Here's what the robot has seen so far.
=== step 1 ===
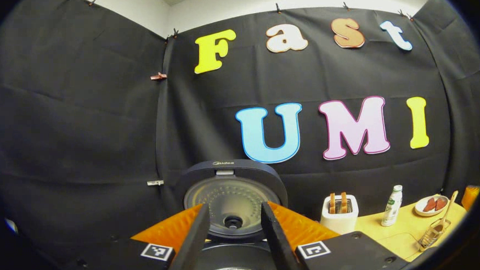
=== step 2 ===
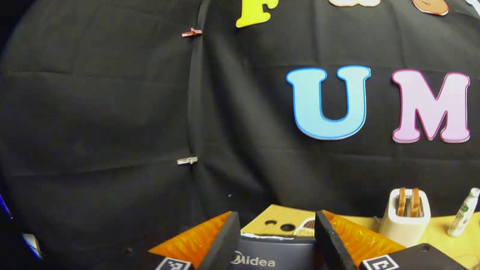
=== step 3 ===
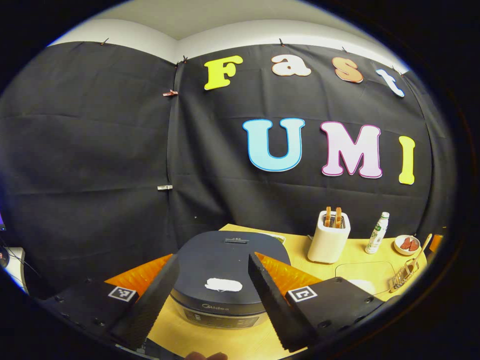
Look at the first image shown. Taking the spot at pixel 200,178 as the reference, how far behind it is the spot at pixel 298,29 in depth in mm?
It's 500 mm deeper.
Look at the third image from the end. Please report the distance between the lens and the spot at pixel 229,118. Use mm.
That's 913 mm.
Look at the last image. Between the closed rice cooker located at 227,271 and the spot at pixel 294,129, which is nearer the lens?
Pretty sure it's the closed rice cooker located at 227,271.
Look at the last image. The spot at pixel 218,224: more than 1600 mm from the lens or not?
no
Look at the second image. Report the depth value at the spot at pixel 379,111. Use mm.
563 mm, roughly.
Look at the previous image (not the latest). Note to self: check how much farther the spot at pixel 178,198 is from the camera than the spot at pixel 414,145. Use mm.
I'd say 413 mm.
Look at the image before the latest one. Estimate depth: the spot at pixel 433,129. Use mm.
439 mm, roughly.
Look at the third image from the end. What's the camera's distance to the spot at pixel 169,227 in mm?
Looks like 105 mm.
